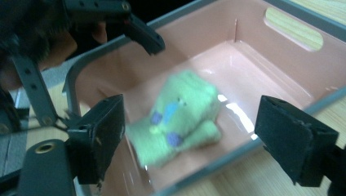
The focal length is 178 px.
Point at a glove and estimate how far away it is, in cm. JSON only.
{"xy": [179, 113], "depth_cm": 19.0}
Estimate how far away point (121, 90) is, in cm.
28.3
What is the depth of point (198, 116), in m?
0.187
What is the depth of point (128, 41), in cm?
23.5
